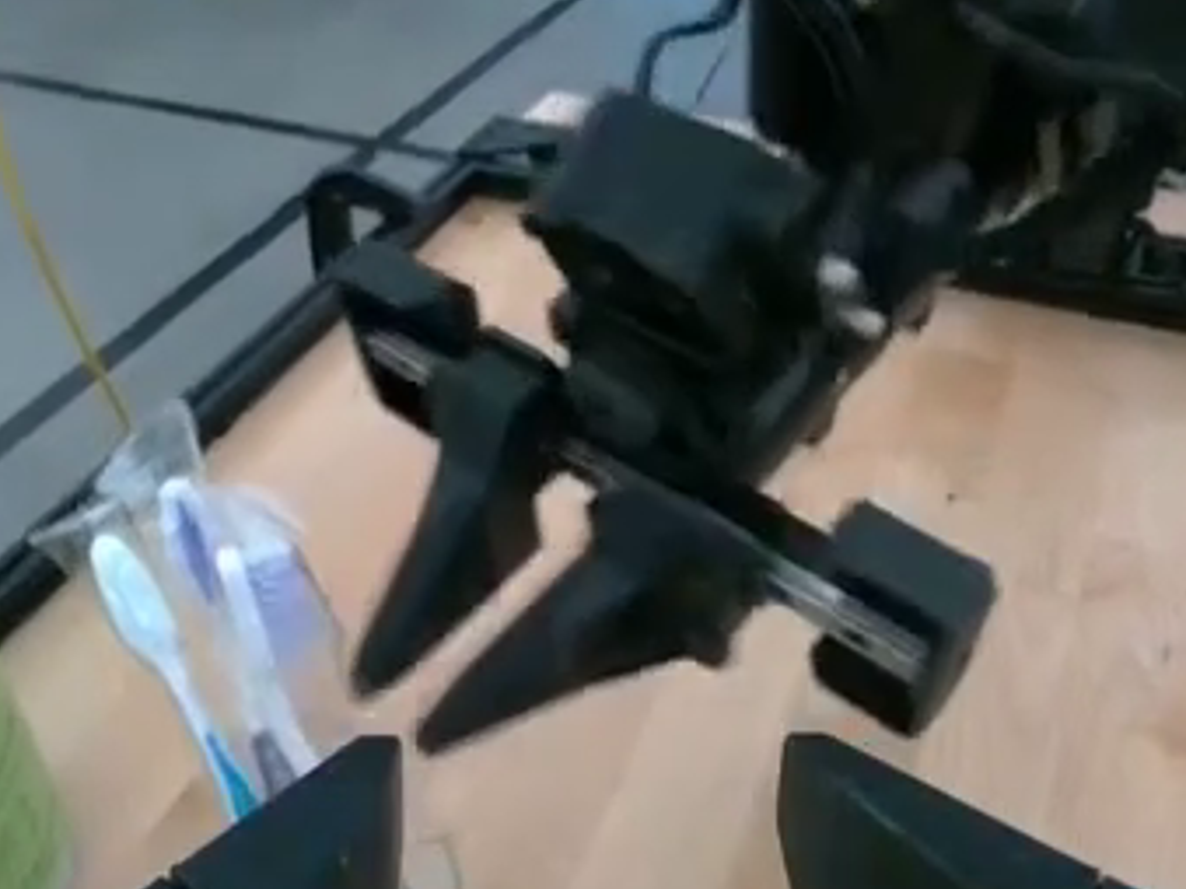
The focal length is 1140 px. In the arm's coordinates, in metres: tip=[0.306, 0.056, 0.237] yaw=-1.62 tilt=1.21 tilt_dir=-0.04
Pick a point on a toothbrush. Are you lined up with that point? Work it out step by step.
Toothbrush: at (134, 596)
Where the gripper would land if lowered straight down: below the picture
Offset right in the picture ≈ -0.093 m
Offset up in the picture ≈ 0.129 m
Picture right, in the arm's axes = (cos(yaw), sin(yaw)) = (cos(-1.62), sin(-1.62)) = (-0.049, -0.999)
Picture up, in the arm's axes = (-sin(yaw), cos(yaw)) = (0.999, -0.049)
Move = offset right * picture right + offset up * picture up = -0.093 * (-0.049, -0.999) + 0.129 * (0.999, -0.049) = (0.133, 0.087) m
Target = tip + move = (0.306, 0.056) + (0.133, 0.087) = (0.439, 0.143) m
Length of the move = sqrt(0.133^2 + 0.087^2) = 0.159 m
Lined up (within 0.02 m)? 0.159 >= 0.02, so no
